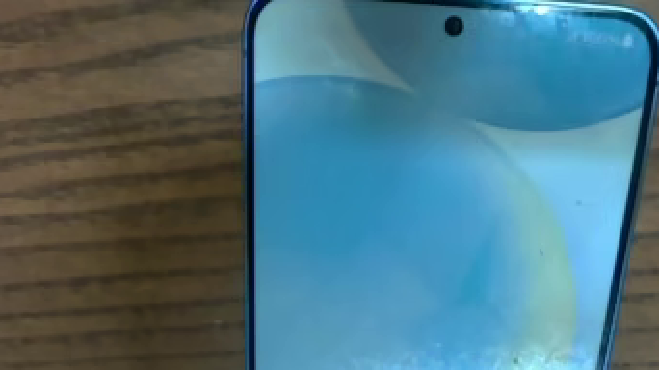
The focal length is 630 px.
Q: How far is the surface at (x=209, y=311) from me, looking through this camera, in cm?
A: approx. 14.1 centimeters
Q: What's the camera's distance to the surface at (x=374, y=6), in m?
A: approx. 0.111 meters
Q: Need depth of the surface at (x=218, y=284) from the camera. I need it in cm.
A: approx. 13.9 centimeters
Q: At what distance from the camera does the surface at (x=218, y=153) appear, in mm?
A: approx. 131 millimeters
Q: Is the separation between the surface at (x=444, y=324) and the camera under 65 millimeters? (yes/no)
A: no
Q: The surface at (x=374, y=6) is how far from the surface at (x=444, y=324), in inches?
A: approx. 2.5 inches
